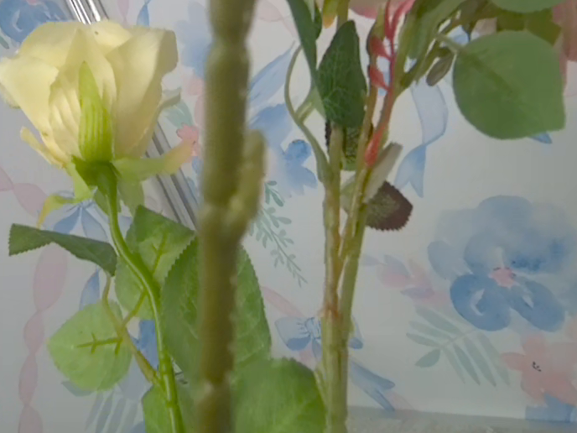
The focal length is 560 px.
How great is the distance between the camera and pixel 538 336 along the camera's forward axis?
605 millimetres

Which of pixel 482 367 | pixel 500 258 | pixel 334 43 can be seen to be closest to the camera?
pixel 334 43

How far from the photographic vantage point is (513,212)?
568 mm

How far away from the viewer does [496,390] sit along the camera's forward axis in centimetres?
66.0

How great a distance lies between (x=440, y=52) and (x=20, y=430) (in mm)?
601

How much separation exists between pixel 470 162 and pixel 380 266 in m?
0.167

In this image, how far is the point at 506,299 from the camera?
2.000 ft

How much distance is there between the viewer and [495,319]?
2.050ft

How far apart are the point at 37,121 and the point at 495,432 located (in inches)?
22.24

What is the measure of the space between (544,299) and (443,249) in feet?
0.325

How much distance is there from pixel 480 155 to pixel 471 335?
0.634 feet

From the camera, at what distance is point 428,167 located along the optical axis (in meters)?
0.596

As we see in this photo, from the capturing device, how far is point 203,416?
0.074 metres

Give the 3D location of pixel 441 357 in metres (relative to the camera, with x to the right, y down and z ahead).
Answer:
(0.165, 0.147, 0.685)

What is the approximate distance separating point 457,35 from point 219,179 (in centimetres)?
18.6

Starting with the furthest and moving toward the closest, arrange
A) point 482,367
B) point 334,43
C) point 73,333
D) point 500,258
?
1. point 482,367
2. point 500,258
3. point 73,333
4. point 334,43

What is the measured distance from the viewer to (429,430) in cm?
66.9

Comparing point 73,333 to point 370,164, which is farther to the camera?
point 73,333

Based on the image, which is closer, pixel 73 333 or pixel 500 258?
pixel 73 333

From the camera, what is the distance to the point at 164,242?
0.211m

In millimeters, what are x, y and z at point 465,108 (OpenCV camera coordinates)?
(57, -34, 196)

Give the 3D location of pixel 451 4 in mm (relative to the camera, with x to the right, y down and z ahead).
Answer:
(56, -72, 209)
